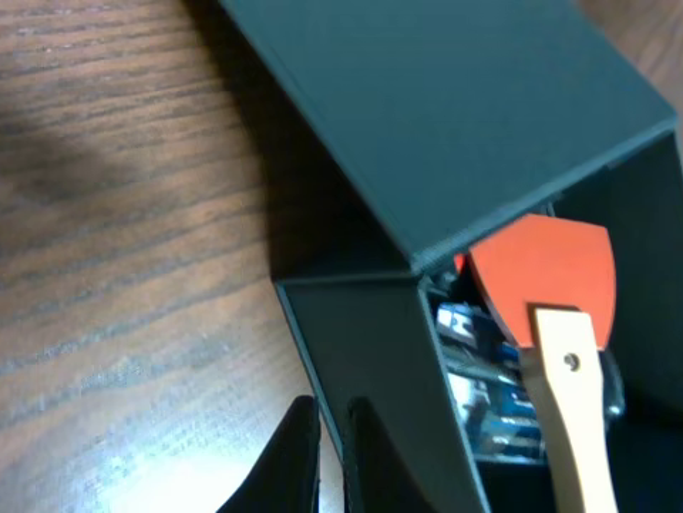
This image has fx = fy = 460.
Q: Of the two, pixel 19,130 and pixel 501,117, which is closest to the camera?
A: pixel 19,130
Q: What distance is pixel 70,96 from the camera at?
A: 15.3 cm
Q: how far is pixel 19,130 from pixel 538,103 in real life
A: 18.7 cm
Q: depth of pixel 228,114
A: 18.3 cm
